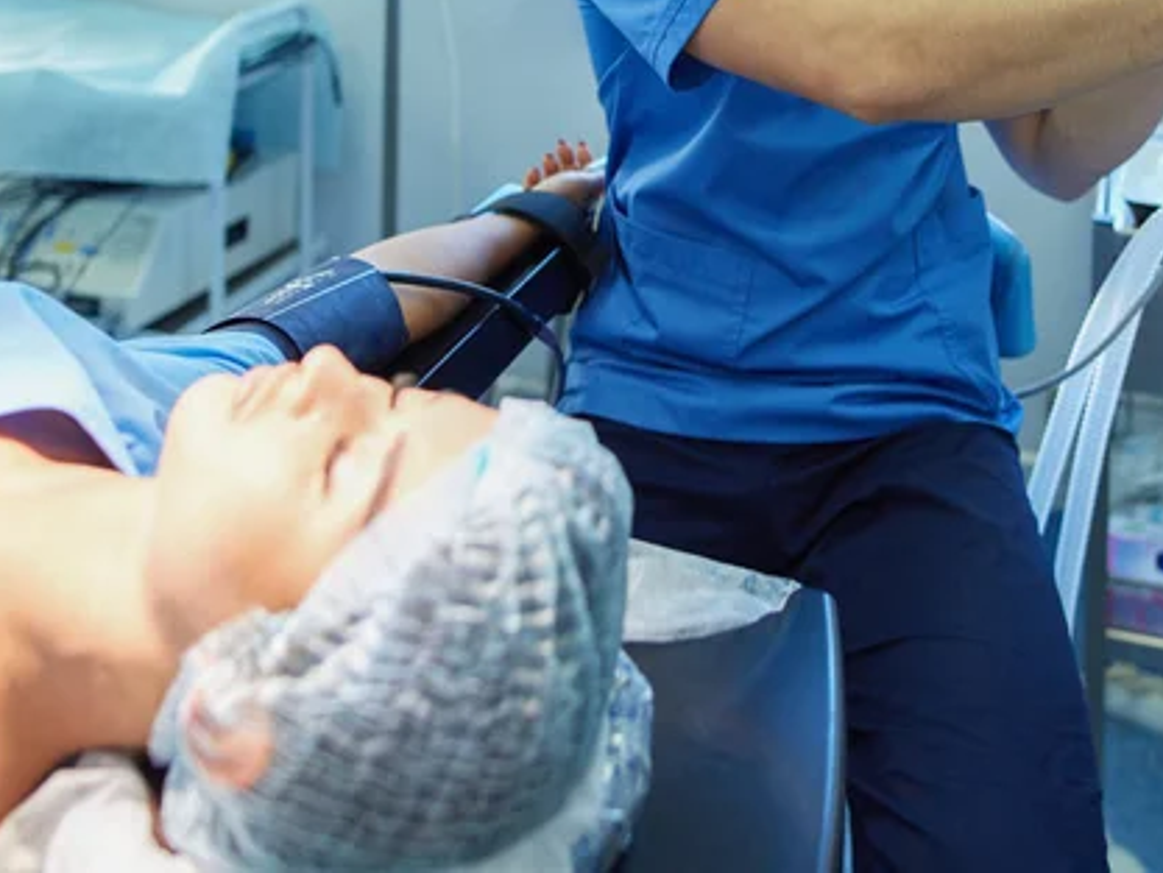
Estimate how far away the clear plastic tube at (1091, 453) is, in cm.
176.6
